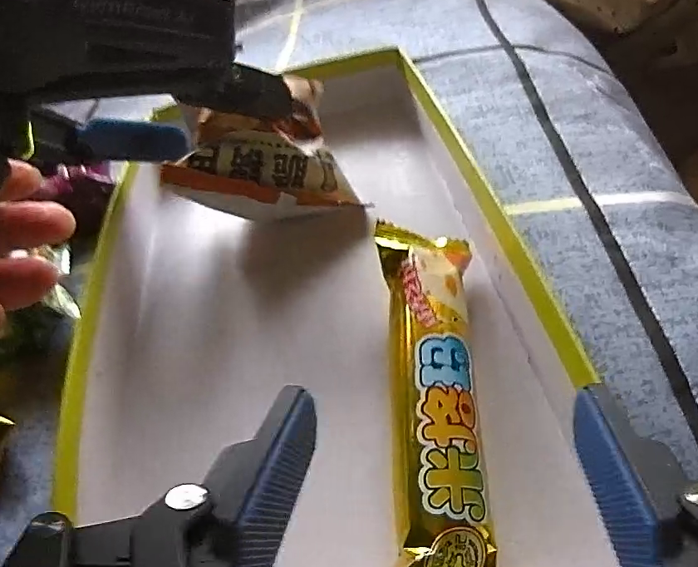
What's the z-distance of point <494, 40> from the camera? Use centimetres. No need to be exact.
31
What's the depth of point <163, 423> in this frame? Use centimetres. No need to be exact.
17
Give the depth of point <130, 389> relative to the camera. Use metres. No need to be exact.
0.18
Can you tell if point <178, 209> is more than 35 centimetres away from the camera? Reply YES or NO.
NO
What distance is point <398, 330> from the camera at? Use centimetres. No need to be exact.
15
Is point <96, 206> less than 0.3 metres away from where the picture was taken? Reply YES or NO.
YES
